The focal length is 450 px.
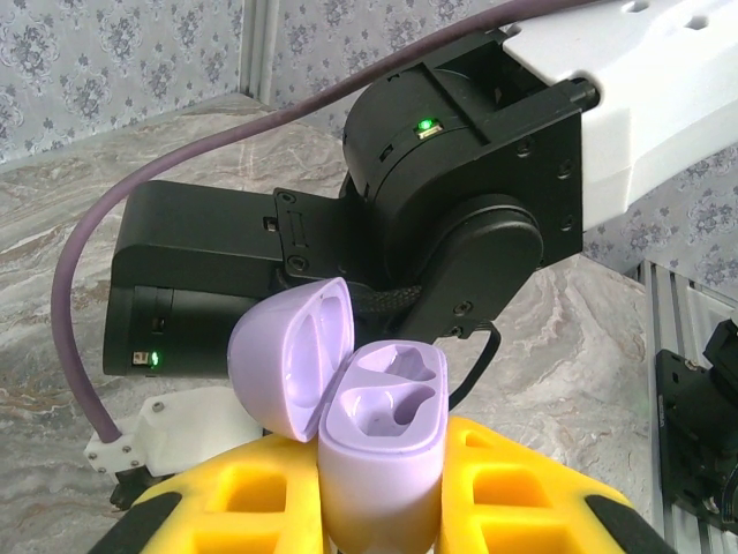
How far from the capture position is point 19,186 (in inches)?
18.33

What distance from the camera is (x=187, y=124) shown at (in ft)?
2.132

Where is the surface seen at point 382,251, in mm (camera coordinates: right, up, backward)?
(2, 8, -141)

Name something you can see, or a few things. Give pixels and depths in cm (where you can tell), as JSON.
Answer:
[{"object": "lilac charging case", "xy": [381, 450], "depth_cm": 6.4}, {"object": "lid", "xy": [294, 358]}]

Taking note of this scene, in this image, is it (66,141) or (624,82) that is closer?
(624,82)

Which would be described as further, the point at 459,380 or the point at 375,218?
the point at 459,380

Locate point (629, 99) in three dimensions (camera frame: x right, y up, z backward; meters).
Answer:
(0.070, 0.049, -0.123)

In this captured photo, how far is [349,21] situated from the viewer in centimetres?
70.9

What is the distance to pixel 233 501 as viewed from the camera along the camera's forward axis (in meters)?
0.068

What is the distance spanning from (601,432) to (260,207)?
1.310 ft

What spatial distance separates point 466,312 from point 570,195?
48 mm

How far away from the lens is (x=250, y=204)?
0.525 ft

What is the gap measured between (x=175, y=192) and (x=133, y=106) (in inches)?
23.25

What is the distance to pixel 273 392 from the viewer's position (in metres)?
0.065

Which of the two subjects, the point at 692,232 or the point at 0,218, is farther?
the point at 692,232

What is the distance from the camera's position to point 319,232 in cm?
16.2

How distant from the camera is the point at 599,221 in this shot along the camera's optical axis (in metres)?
0.151

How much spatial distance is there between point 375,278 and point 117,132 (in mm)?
585
